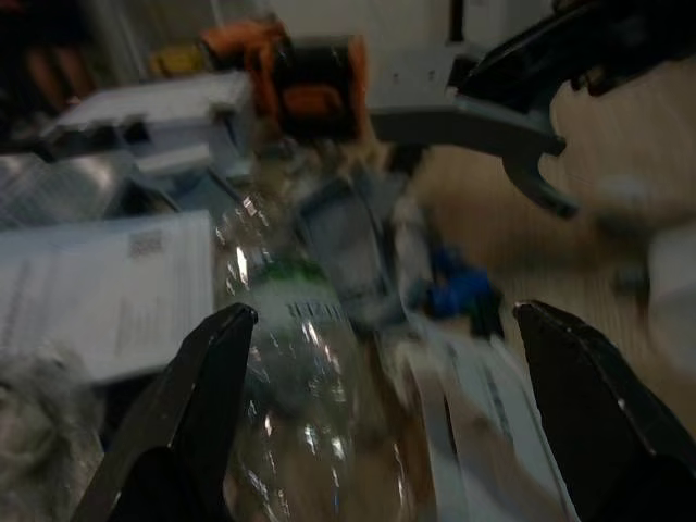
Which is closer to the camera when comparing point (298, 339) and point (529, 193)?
point (298, 339)

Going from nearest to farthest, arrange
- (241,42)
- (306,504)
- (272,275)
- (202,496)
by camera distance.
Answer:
(202,496)
(306,504)
(272,275)
(241,42)

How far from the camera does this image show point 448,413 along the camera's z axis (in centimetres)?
16.9

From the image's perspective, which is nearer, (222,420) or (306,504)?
(222,420)

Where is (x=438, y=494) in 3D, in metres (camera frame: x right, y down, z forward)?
(0.029, 0.082, 0.154)

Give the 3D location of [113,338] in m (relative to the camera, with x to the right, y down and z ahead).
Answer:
(-0.101, 0.034, 0.185)

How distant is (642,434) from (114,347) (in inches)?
7.17

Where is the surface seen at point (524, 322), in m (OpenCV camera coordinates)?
(0.040, 0.015, 0.106)

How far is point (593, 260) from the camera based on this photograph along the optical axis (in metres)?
0.256

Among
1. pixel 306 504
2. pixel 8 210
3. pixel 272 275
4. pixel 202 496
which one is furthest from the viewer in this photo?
pixel 8 210

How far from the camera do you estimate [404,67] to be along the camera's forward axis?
247 millimetres

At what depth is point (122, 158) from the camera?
1.164 ft

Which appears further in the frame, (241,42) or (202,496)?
(241,42)

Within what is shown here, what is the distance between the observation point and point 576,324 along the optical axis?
0.297ft

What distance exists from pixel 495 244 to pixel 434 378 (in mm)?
127

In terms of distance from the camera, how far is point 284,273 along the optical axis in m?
0.223

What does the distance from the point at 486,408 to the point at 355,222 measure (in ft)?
0.471

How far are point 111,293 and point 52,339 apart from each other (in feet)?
0.101

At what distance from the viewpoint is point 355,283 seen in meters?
0.244

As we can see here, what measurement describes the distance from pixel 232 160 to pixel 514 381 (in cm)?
31.2

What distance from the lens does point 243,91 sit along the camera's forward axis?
0.421 metres

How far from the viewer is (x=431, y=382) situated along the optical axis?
175 mm

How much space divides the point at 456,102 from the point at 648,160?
205 mm
